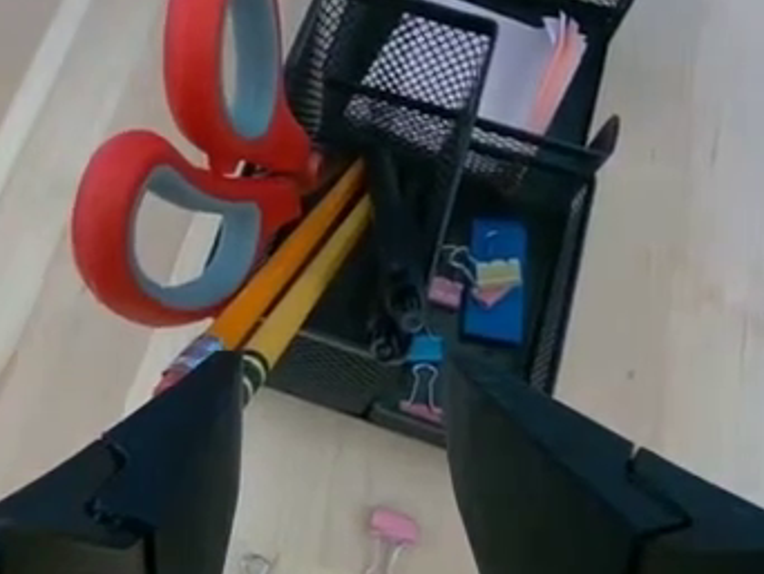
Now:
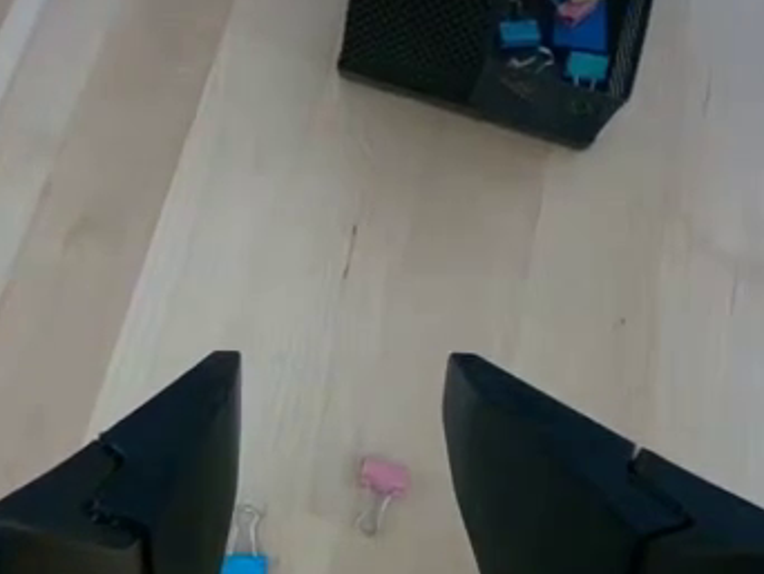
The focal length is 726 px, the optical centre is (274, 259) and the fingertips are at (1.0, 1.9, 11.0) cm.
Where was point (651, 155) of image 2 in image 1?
[658, 204]
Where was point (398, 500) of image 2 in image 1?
[408, 551]
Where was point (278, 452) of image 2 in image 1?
[289, 504]
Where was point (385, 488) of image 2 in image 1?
[395, 539]
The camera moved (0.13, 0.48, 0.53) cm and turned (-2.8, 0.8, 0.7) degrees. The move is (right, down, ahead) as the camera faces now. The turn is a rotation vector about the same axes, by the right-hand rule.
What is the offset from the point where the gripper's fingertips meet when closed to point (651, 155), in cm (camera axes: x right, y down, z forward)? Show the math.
In image 1: (658, 204)
Lens distortion: small, but the parallax is too slight for a reliable depth
Depth by eye ≈ 28.7 cm
Right of the camera = (x - centre x) · depth / focal length = (651 - 274) · 28.7 / 726 = 14.9 cm
Down from the camera = (y - centre y) · depth / focal length = (155 - 259) · 28.7 / 726 = -4.1 cm
Offset = (right, down, depth) - fingertips = (14.9, -4.1, 28.7) - (1.0, 1.9, 11.0) = (13.9, -6.0, 17.7) cm
Between the fingers? no
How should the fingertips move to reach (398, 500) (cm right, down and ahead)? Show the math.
In image 1: (408, 551)
Lens distortion: small
With the camera's turn undone = (408, 551) rotated by (2.8, -0.8, -0.7) degrees = (398, 508)
Disparity in y = 508 - 500 = 8 px, too small to triangulate
Depth by eye ≈ 25.0 cm
Right of the camera = (x - centre x) · depth / focal length = (398 - 274) · 25.0 / 726 = 4.3 cm
Down from the camera = (y - centre y) · depth / focal length = (500 - 259) · 25.0 / 726 = 8.3 cm
Offset = (right, down, depth) - fingertips = (4.3, 8.3, 25.0) - (1.0, 1.9, 11.0) = (3.3, 6.4, 14.0) cm
Between the fingers? no
